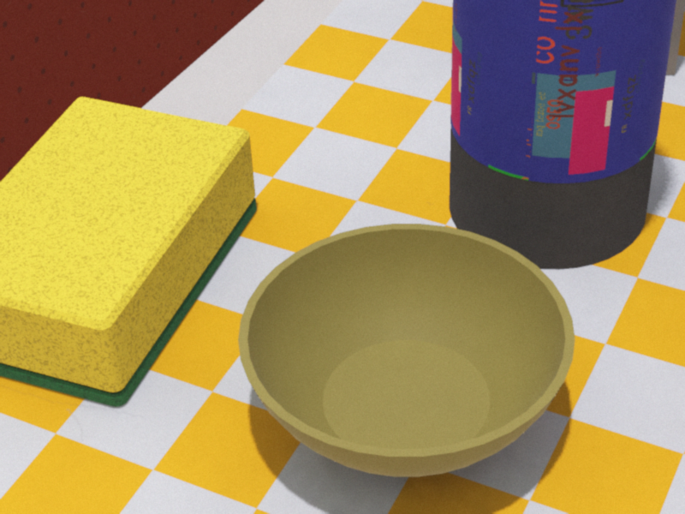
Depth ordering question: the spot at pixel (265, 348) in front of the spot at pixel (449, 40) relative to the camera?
yes
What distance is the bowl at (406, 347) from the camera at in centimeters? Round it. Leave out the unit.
47
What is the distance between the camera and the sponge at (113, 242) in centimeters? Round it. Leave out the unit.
47
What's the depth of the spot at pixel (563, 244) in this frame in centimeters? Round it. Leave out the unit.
50
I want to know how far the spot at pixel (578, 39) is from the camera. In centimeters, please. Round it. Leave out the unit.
44
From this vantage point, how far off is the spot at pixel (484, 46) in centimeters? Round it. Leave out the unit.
46
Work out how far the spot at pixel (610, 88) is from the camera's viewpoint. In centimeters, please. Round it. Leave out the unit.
46
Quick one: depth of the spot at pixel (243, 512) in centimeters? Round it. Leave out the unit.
43
